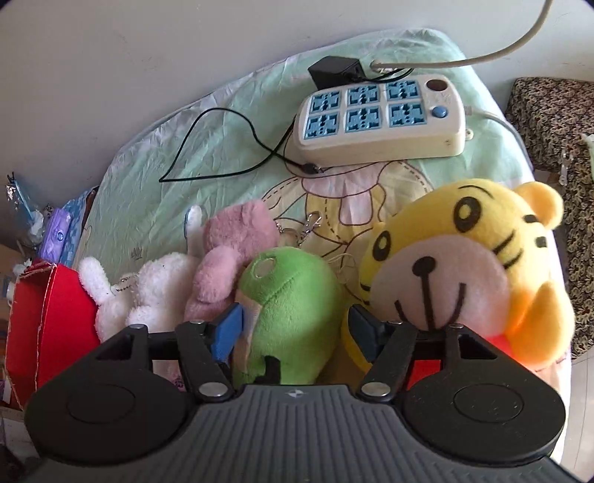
(1) Which is further off, the power strip at x=382, y=115 or the white bunny at x=148, y=293?
Solution: power strip
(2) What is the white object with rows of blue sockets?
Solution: A power strip
(3) dist the power strip at x=382, y=115 to the white bunny at x=148, y=293, in mm? Leave out the unit.
Solution: 248
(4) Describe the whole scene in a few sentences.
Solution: Several plush toys, including a yellow one, a green one, a pink one and a white one, sit in a row on a pale green cloth with a cartoon print. Behind them is a white power strip with blue sockets, a black adapter and a black cable. A red box is at the left, and the black gripper reaches in from the bottom.
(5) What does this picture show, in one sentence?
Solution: It shows a black gripper in front of a row of colorful plush toys on a pale green cloth, with a power strip behind them.
